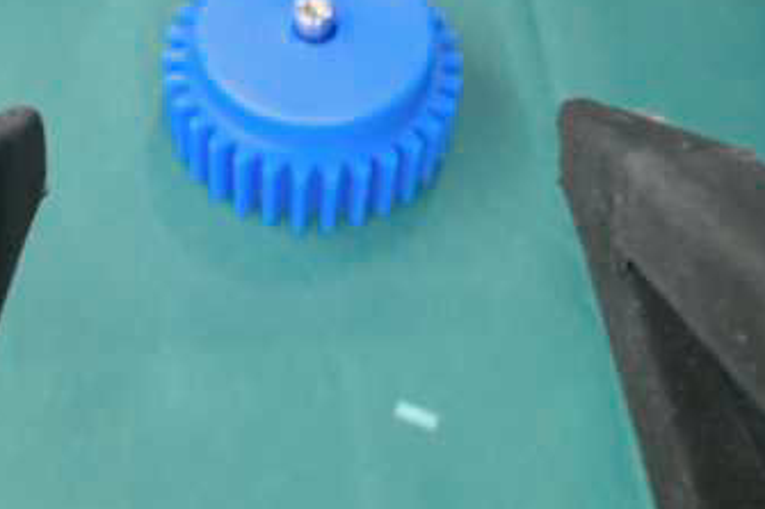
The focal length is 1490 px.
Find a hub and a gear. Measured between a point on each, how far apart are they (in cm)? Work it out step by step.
Hub: at (316, 17), depth ≈ 43.0 cm
Gear: at (316, 81), depth ≈ 42.2 cm
Gap in the image plane ≈ 1.8 cm
Depth gap = 43.0 − 42.2 = 0.8 cm
Distance = √(gap in the image plane² + depth gap²) = √(1.8² + 0.8²) = 2.0 cm
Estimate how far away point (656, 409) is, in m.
0.13
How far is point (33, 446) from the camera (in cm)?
39.1
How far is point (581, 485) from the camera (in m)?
0.39
